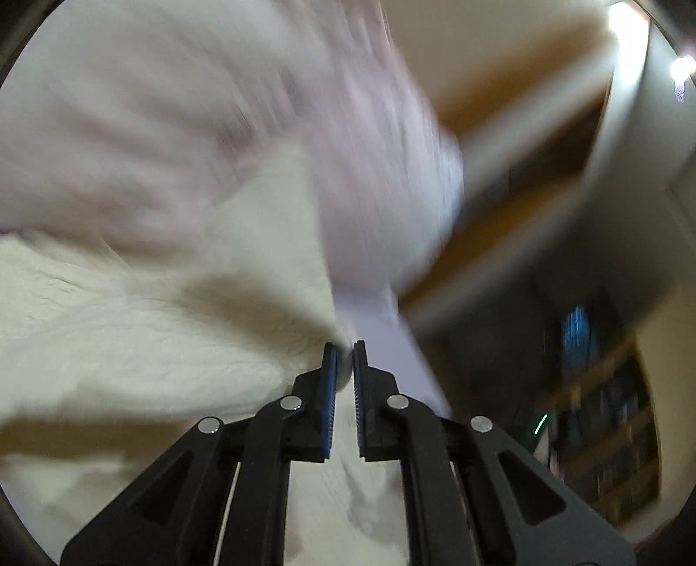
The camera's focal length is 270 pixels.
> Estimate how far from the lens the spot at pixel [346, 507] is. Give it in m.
0.204 m
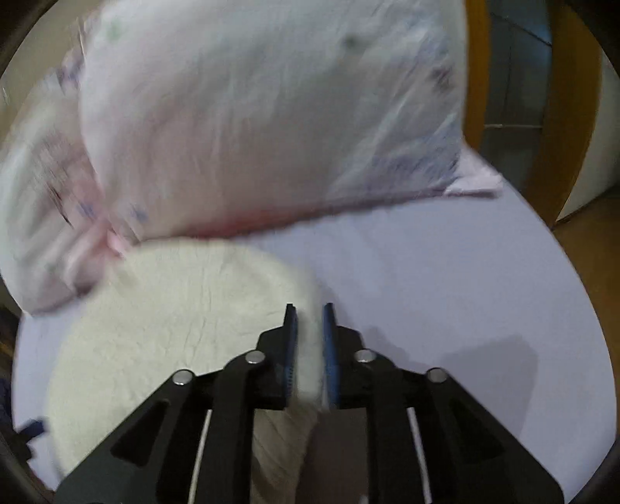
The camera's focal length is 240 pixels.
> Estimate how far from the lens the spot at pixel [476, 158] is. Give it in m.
0.231 m
